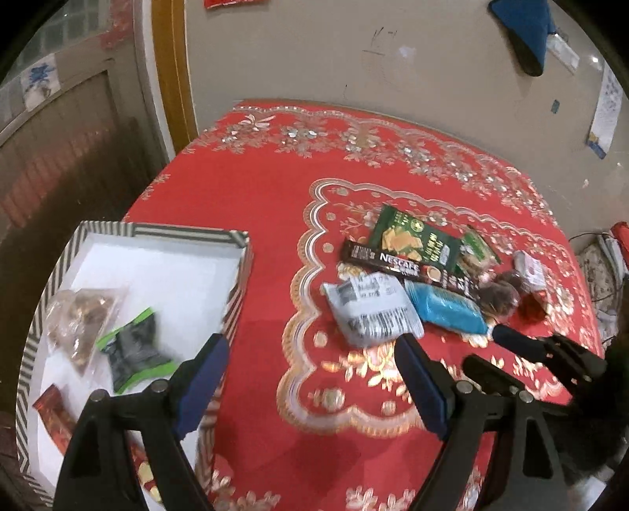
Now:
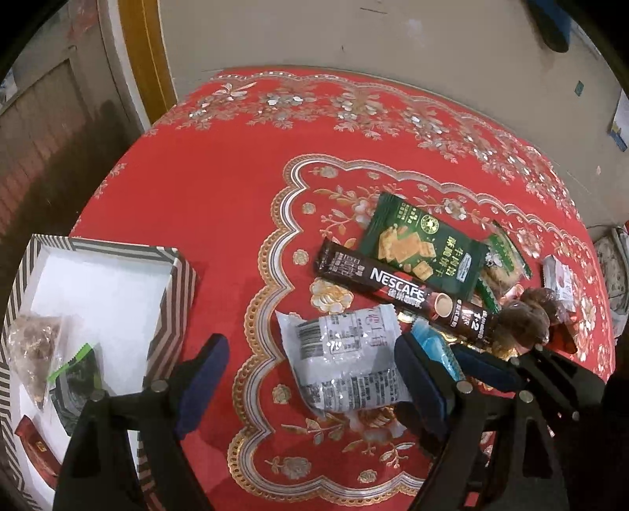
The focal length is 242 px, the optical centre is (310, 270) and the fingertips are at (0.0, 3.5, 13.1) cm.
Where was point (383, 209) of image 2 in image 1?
[384, 216]
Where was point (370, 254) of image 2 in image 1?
[377, 245]
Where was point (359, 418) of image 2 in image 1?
[378, 357]
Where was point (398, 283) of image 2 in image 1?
[400, 261]
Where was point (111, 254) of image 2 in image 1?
[176, 238]
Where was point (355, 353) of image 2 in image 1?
[375, 299]
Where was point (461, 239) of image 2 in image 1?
[440, 235]
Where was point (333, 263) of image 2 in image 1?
[353, 251]
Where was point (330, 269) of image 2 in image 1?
[352, 255]
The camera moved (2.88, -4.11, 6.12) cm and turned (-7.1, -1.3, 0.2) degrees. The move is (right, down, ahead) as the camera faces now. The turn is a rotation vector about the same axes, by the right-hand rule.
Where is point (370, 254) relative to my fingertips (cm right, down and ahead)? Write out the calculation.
Same point in image 1: (377, 245)
Lens distortion: small
Without the rotation = (377, 245) rotated by (7.1, 1.3, -0.2) degrees = (384, 214)
Disparity in y = 214 - 254 = -40 px
Pixels from centre = 214 - 270 = -56 px
Depth = (focal length · move down - pixels from centre · move ahead) / disparity = (242 · (-4.11) - (-56) · 6.12) / (-40) = (-994.62 - (-342.72)) / (-40) = -651.9 / (-40) = 16.3 cm
Right of the camera = (x - centre x) · depth / focal length = (370 - 310) · 16.3 / 242 = 4.0 cm
Down from the camera = (y - centre y) · depth / focal length = (254 - 270) · 16.3 / 242 = -1.1 cm
From the fingertips = (right, down, depth) - fingertips = (4.0, -1.1, 16.3) - (0.0, 3.5, 13.1) = (4.0, -4.6, 3.2) cm
Between the fingers? no
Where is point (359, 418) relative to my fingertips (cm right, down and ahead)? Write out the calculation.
Same point in image 1: (378, 357)
Lens distortion: too large to triangulate
Depth by eye ≈ 12.2 cm
Right of the camera ≈ 2.9 cm
Down from the camera ≈ 8.7 cm
From the fingertips = (right, down, depth) - fingertips = (2.9, 8.7, 12.2) - (0.0, 3.5, 13.1) = (2.9, 5.2, -0.9) cm
Between the fingers? no
